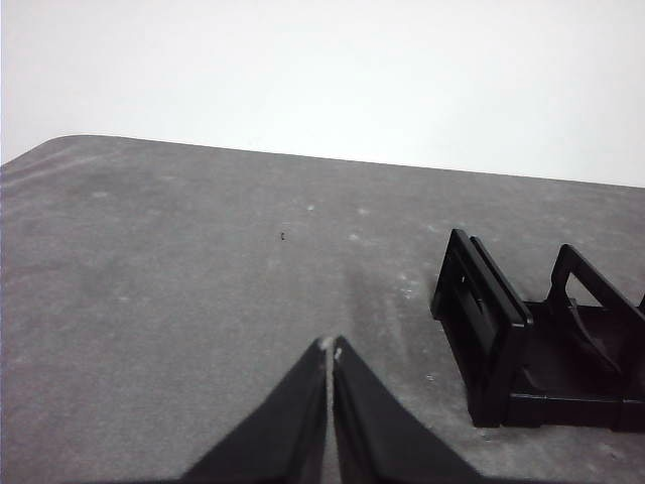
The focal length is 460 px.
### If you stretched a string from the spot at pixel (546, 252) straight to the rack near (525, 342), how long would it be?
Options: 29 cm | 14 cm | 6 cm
29 cm

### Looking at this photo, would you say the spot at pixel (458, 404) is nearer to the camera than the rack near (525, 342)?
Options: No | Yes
No

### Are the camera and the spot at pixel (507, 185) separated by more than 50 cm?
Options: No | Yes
Yes

